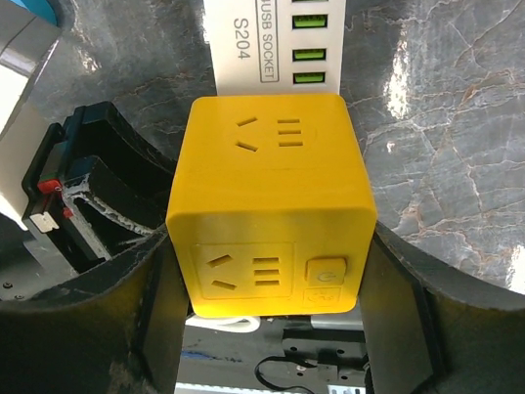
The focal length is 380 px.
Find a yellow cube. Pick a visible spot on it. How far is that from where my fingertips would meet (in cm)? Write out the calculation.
Where the fingertips would meet: pixel (274, 217), depth ≈ 14.9 cm
Yellow cube: pixel (273, 194), depth ≈ 10.7 cm
Ahead = object depth − fingertip depth = 10.7 − 14.9 = -4.2 cm
Right of the fingertips ≈ 0.0 cm
Down from the fingertips ≈ -1.2 cm
Distance = √(ahead² + right² + down²) = √((-4.2)² + 0.0² + (-1.2)²) = 4.4 cm
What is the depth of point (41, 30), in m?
0.132
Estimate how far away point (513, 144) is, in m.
0.205
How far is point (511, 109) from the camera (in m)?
0.195
